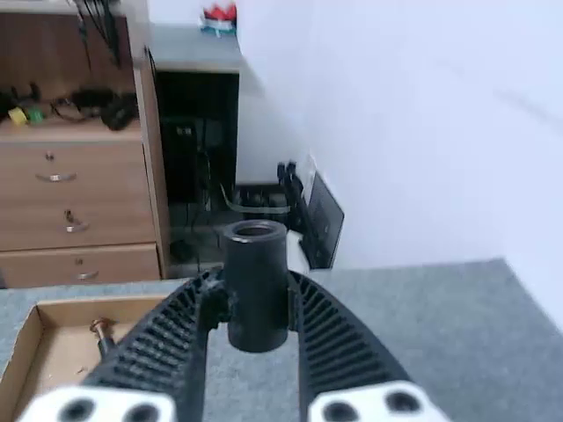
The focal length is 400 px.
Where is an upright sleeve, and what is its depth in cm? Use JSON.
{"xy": [255, 265], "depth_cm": 11.4}
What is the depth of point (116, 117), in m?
1.11
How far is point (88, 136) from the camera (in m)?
1.06
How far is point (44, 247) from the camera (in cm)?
118.8
